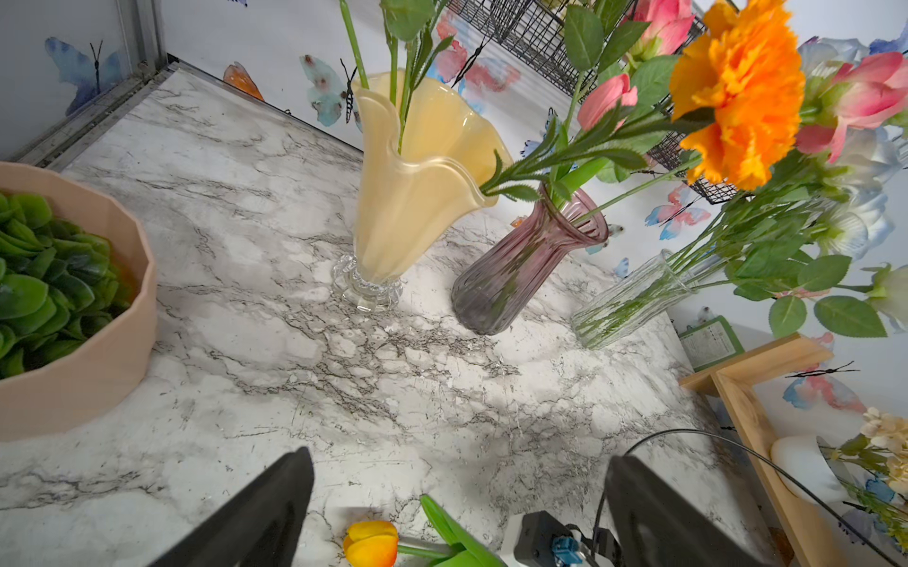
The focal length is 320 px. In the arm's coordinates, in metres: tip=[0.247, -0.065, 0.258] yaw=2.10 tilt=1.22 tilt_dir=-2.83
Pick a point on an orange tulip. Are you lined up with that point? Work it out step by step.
Orange tulip: pixel (372, 542)
Going straight down, the gripper lands at: (307, 536)
Gap right in the picture ≈ 0.040 m
Gap up in the picture ≈ -0.006 m
Picture right, in the arm's axes = (cos(yaw), sin(yaw)) = (cos(2.10), sin(2.10)) = (-0.505, 0.863)
Picture up, in the arm's axes = (-sin(yaw), cos(yaw)) = (-0.863, -0.505)
Move = gap right · picture right + gap up · picture up = 0.040 · (-0.505, 0.863) + (-0.006) · (-0.863, -0.505) = (-0.015, 0.038) m
Target = tip + move = (0.247, -0.065) + (-0.015, 0.038) = (0.232, -0.027) m
Distance to move = √((-0.015)² + 0.038²) = 0.041 m
Lined up (within 0.02 m)? 0.041 ≥ 0.02, so no
